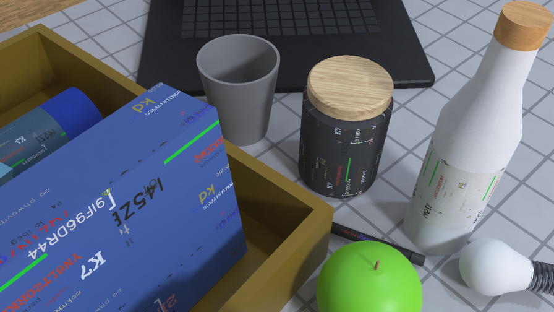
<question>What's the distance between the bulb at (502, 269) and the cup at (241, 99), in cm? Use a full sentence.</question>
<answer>The straight-line distance between the bulb at (502, 269) and the cup at (241, 99) is 27.1 cm.</answer>
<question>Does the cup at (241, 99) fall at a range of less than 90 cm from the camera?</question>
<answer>Yes.</answer>
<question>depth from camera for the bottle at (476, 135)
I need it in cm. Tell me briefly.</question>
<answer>The depth at the bottle at (476, 135) is 35.7 cm.</answer>
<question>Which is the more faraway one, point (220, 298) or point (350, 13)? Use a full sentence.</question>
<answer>Of point (220, 298) and point (350, 13), the more remote from the camera is point (350, 13).</answer>
